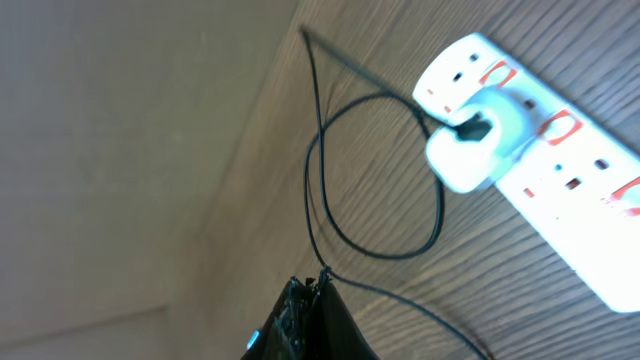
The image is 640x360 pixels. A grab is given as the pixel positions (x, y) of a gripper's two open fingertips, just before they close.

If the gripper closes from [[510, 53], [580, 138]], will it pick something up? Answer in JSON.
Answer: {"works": false, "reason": "slips"}

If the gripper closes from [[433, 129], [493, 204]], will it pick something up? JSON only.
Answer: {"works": true}

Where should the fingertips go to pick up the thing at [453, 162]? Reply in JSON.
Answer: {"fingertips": [[454, 106], [527, 179]]}

